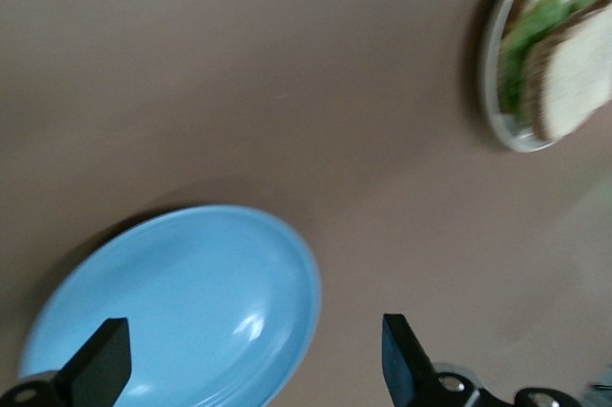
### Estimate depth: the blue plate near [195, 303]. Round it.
0.30 meters

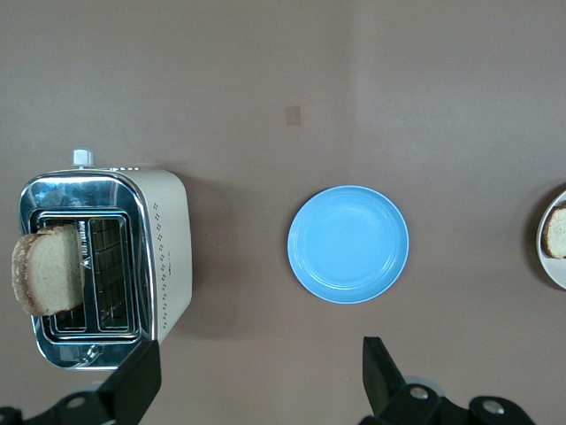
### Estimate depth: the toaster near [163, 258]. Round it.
0.44 meters

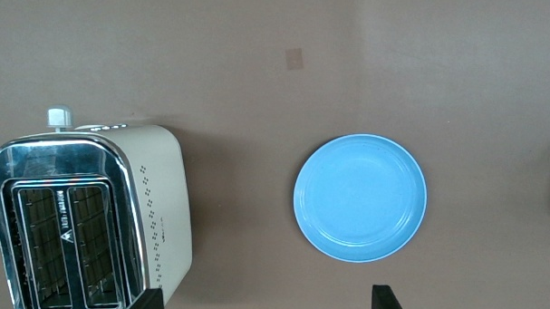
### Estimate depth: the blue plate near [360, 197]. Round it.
0.54 meters

